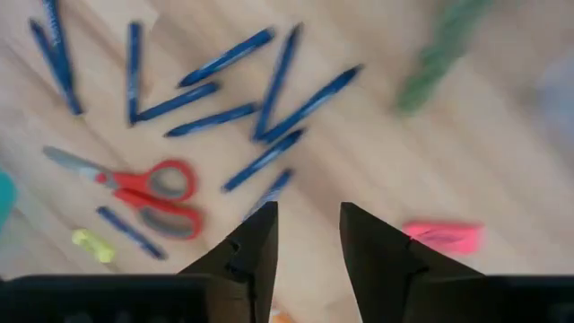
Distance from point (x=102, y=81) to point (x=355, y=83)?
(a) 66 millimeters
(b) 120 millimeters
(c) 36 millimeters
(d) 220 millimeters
d
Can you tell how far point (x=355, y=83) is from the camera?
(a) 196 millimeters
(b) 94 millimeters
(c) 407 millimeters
a
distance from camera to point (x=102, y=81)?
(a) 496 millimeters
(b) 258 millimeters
b
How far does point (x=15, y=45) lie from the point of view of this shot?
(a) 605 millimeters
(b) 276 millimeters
b
